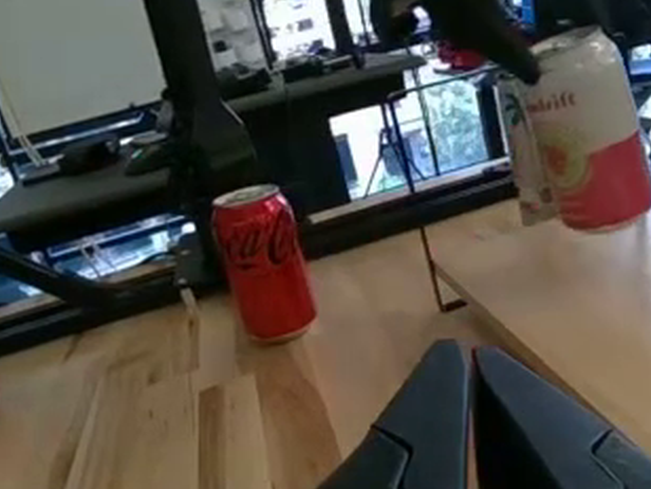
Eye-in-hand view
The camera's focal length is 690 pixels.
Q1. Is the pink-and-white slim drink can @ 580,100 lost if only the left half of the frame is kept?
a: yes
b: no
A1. a

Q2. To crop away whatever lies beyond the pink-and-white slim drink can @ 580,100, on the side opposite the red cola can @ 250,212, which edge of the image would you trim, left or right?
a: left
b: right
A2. b

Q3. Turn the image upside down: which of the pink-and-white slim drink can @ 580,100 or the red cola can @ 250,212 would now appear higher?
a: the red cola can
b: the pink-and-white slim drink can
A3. a

